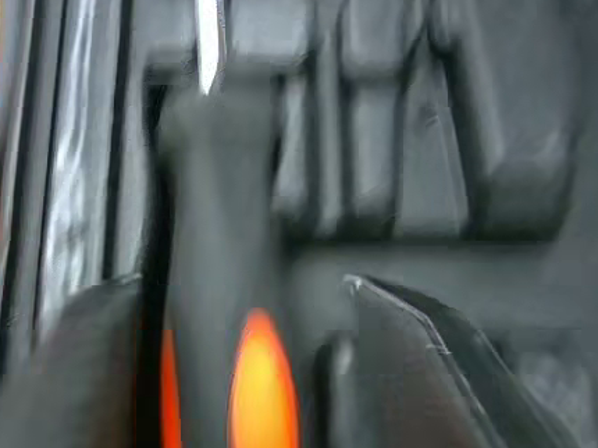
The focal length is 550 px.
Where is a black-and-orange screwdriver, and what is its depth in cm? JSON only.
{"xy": [235, 388], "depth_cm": 7.7}
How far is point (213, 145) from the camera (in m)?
0.09
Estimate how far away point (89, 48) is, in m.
0.11
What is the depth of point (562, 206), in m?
0.10
